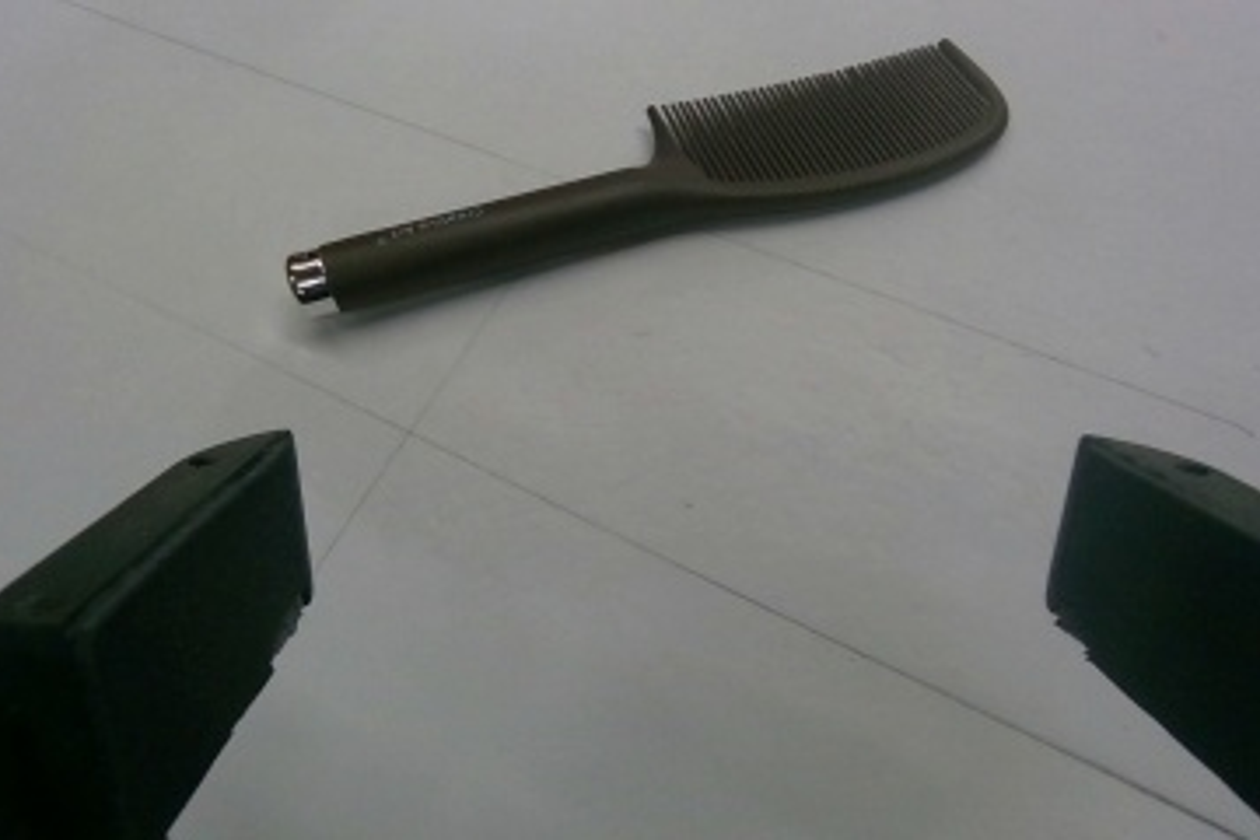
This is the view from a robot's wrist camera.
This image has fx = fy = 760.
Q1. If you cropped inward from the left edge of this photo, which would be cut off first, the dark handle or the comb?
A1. the dark handle

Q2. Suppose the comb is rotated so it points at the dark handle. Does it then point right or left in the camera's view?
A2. left

